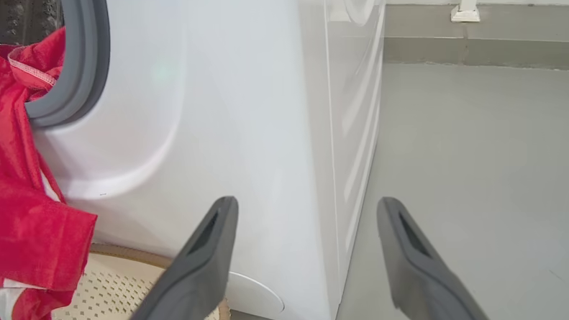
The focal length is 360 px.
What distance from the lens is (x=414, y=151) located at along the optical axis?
0.663 meters

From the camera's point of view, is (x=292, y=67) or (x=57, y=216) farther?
(x=57, y=216)

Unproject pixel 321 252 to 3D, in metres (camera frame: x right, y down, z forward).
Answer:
(0.032, 0.080, 0.308)

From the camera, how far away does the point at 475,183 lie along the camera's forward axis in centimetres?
58.9

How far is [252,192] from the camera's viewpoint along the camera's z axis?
0.277 meters

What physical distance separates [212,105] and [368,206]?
408 millimetres

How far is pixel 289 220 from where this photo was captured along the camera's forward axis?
0.944 feet

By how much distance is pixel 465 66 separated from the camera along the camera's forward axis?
32.64 inches

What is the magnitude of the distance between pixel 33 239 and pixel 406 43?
0.824 m

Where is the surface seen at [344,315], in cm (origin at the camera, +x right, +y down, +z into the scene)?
(7.9, 20.4, 46.4)

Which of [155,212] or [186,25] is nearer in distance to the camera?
[186,25]

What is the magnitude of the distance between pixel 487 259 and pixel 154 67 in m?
0.494

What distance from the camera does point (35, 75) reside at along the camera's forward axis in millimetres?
308

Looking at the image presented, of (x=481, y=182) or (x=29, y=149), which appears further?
(x=481, y=182)

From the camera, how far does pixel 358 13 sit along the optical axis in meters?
0.307

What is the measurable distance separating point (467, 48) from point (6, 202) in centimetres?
90.2

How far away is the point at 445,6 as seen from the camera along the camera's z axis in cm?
92.5
